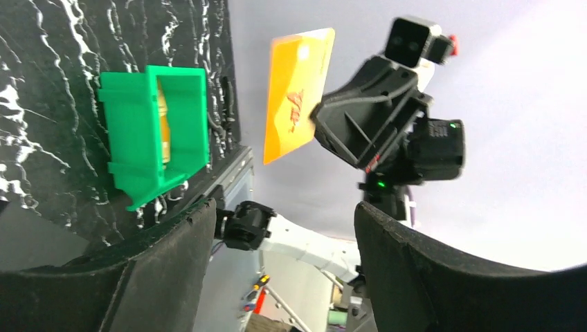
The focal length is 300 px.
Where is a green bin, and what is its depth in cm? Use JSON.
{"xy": [138, 138], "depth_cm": 35.4}
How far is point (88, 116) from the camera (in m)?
0.34
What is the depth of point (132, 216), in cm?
43.0
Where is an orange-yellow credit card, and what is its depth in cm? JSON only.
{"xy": [297, 93], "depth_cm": 19.5}
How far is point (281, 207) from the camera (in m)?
0.92
